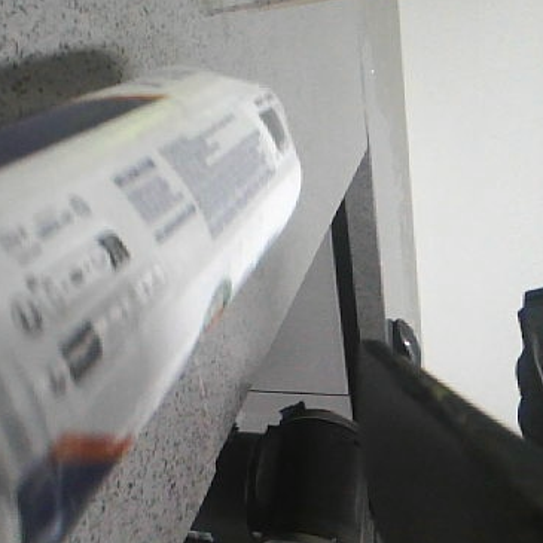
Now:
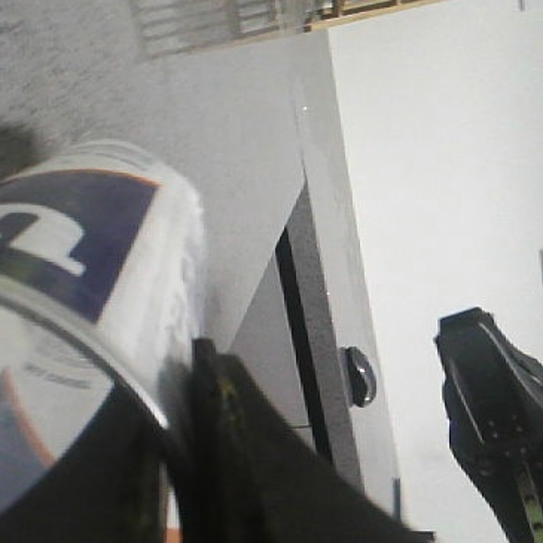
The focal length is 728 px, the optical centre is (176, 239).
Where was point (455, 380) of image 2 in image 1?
[536, 356]
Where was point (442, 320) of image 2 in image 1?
[528, 293]
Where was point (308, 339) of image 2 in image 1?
[357, 308]
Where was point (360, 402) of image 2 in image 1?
hidden
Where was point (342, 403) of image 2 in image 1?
hidden
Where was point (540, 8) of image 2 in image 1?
out of view
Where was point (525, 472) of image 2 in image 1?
out of view
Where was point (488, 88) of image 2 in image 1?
out of view
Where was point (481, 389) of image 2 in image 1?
out of view
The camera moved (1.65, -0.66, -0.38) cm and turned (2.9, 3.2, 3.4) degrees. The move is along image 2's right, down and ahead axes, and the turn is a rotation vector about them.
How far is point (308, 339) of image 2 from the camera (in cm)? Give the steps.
Match in image 1: (357, 308)
Lens distortion: small
Corrected for the turn = (357, 308) rotated by (-2.9, -3.2, -3.4) degrees = (320, 335)
Parallax in x = 320 − 308 = 12 px
Pixels from centre = 320 − 176 = 144 px
Depth = (focal length × move right − pixels from centre × move ahead) ÷ parallax = (728 × 1.65 − 144 × (-0.38)) ÷ 12 = (1201.2 − (-54.72)) ÷ 12 = 1255.92 ÷ 12 = 104.7 cm
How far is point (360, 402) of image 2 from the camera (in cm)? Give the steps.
Match in image 1: hidden, so can't triangulate
Estimated depth ≈ 113.4 cm
